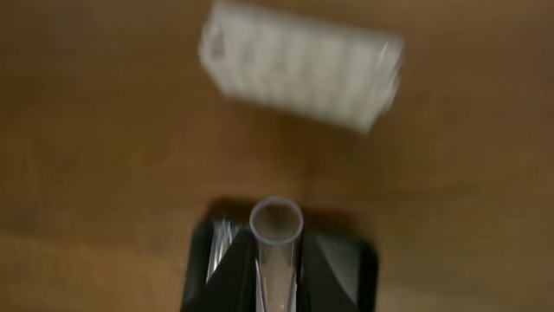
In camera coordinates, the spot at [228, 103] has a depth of 34.2 centimetres.
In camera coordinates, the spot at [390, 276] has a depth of 29.3 centimetres.
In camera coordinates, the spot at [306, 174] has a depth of 31.8 centimetres.
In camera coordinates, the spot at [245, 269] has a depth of 7.8 centimetres.
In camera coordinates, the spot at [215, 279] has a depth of 6.8 centimetres.
